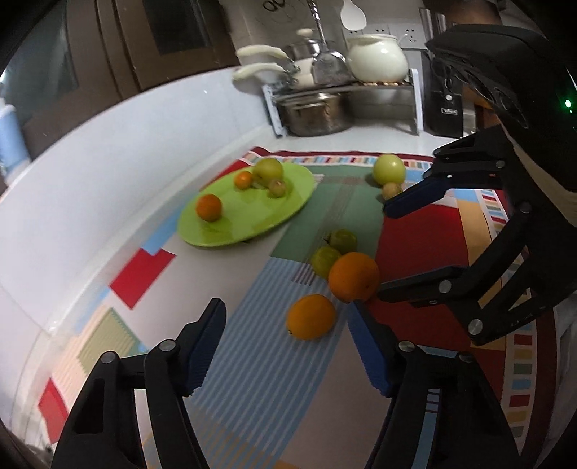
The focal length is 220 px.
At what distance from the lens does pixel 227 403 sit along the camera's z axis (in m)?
0.133

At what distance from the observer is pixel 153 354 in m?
0.064

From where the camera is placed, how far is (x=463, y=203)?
0.221m

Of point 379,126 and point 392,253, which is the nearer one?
point 392,253

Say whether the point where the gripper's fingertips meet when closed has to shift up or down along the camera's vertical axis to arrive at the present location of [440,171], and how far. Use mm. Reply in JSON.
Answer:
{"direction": "up", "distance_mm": 85}

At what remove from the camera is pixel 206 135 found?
0.413 meters

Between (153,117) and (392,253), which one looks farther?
(153,117)

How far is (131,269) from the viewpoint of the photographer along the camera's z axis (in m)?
0.281

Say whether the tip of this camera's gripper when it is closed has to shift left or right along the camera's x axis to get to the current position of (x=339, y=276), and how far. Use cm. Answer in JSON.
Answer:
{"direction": "right", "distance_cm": 4.0}

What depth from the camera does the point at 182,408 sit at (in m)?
0.046

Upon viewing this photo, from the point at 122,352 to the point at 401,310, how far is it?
0.963 ft

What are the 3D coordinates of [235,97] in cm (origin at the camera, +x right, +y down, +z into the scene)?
(-12.6, -36.6, 45.3)

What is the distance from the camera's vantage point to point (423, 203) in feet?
0.465

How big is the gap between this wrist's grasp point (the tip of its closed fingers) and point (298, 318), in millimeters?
28

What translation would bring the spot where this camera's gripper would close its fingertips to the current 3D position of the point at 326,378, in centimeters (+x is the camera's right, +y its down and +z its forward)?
(2.9, 6.0, 0.5)

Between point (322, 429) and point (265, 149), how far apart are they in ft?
1.894

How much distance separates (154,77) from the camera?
308mm

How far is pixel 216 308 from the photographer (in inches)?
3.93

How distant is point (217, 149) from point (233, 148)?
40mm

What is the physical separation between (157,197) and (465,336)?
1.517 feet

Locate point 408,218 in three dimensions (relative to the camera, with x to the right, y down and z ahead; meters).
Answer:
(0.143, -0.030, 0.229)

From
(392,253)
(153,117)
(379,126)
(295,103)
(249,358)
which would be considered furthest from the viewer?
(379,126)

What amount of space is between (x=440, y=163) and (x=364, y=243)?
0.383ft

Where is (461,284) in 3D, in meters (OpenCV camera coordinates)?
(0.082, 0.019, 0.079)

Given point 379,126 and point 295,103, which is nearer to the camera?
point 295,103

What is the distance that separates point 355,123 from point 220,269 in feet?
1.890

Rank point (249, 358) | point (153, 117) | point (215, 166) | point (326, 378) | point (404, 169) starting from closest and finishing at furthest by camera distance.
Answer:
1. point (326, 378)
2. point (249, 358)
3. point (404, 169)
4. point (153, 117)
5. point (215, 166)
